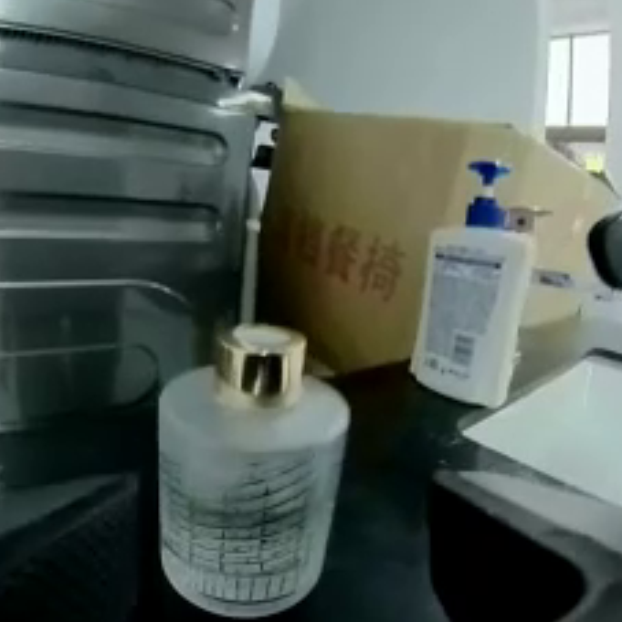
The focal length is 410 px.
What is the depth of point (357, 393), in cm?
35.0
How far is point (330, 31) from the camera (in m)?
1.448
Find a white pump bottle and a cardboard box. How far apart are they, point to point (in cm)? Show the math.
White pump bottle: pixel (475, 308), depth ≈ 31.0 cm
Cardboard box: pixel (360, 267), depth ≈ 64.0 cm
Difference in the image plane ≈ 5.3 cm
Depth difference = 64.0 − 31.0 = 33.0 cm
Distance = √(difference in the image plane² + depth difference²) = √(5.3² + 33.0²) = 33.4 cm
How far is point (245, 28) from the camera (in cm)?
49.2
